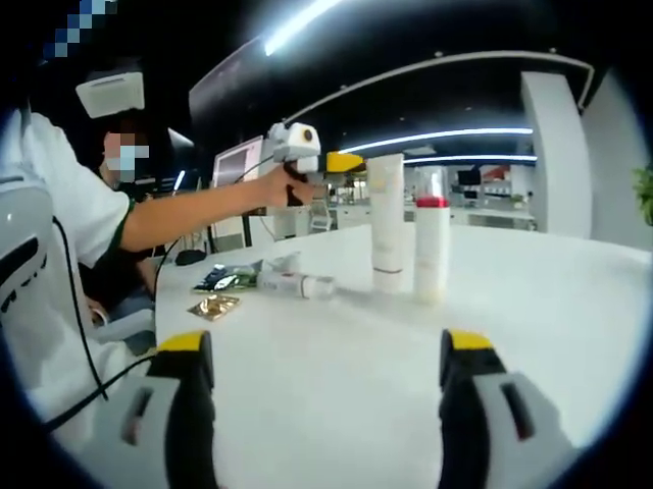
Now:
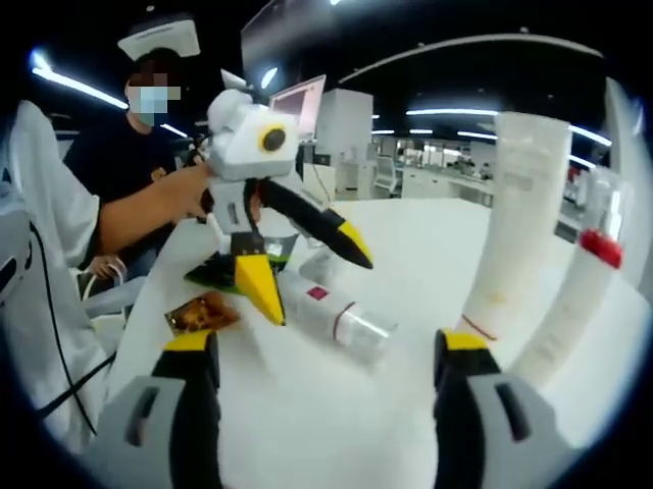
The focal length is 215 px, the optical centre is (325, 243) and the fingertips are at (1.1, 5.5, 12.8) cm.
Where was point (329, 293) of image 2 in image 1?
[294, 273]
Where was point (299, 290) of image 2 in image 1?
[276, 277]
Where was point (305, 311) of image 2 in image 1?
[283, 285]
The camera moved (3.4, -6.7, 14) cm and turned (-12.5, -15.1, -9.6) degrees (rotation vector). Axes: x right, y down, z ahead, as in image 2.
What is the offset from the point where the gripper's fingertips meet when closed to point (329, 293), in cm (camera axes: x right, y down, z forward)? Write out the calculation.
In image 1: (294, 273)
Lens distortion: small
Corrected for the turn = (294, 273) rotated by (12.5, 15.1, 9.6) degrees = (350, 225)
Disparity in y = 225 - 293 = -68 px
Pixels from centre = 225 - 243 = -18 px
Depth = (focal length * move down - pixels from centre * move ahead) / disparity = (215 * (-6.7) - (-18) * 14) / (-68) = (-1440.5 - (-252)) / (-68) = -1188.5 / (-68) = 17.5 cm
Right of the camera = (x - centre x) * depth / focal length = (329 - 325) * 17.5 / 215 = 0.3 cm
Down from the camera = (y - centre y) * depth / focal length = (293 - 243) * 17.5 / 215 = 4.1 cm
From the fingertips = (right, down, depth) - fingertips = (0.3, 4.1, 17.5) - (1.1, 5.5, 12.8) = (-0.8, -1.4, 4.7) cm
Would closing now pinch that exact spot? no
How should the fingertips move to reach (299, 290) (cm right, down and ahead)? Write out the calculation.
In image 1: (276, 277)
Lens distortion: small
Corrected for the turn = (276, 277) rotated by (12.5, 15.1, 9.6) degrees = (333, 226)
Disparity in y = 226 - 290 = -64 px
Pixels from centre = 226 - 243 = -17 px
Depth = (focal length * move down - pixels from centre * move ahead) / disparity = (215 * (-6.7) - (-17) * 14) / (-64) = (-1440.5 - (-238)) / (-64) = -1202.5 / (-64) = 18.8 cm
Right of the camera ~ -2.4 cm
Down from the camera ~ 4.3 cm
From the fingertips = (right, down, depth) - fingertips = (-2.4, 4.3, 18.8) - (1.1, 5.5, 12.8) = (-3.5, -1.2, 6.0) cm
Would closing now pinch that exact spot? no
